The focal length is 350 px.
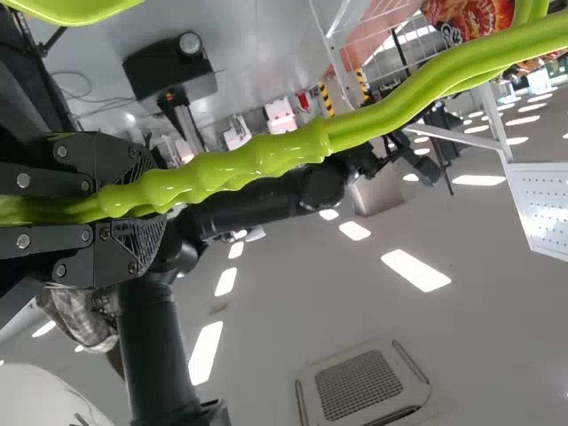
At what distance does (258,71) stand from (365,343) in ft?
9.011

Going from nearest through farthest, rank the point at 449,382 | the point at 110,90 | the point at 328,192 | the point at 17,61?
the point at 328,192 → the point at 17,61 → the point at 449,382 → the point at 110,90

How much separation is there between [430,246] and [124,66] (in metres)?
3.144

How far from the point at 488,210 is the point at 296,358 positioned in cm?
251.7

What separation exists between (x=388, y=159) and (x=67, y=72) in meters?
2.514

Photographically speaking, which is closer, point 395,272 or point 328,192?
point 328,192

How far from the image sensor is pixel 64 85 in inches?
96.03

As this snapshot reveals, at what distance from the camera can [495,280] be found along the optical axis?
2.656 meters

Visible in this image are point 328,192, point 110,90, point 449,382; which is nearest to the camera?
point 328,192

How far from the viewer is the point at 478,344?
86.10 inches

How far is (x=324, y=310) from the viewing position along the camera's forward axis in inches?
128.96

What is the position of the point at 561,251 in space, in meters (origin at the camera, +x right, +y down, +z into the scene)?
(0.499, 0.075, 0.619)

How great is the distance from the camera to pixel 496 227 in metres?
3.310

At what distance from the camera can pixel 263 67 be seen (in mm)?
3530

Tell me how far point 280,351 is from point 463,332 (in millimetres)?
1446

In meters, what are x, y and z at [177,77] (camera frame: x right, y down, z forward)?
(-0.730, -0.916, 2.406)

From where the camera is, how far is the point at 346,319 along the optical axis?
300.7 cm

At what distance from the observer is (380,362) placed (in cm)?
238.5

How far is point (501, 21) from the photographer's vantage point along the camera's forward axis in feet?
1.598

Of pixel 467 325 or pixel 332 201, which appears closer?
pixel 332 201

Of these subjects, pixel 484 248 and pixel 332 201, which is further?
pixel 484 248

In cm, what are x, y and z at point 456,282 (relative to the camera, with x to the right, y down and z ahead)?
(142.0, 60.0, 284.2)

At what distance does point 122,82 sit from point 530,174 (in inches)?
112.93
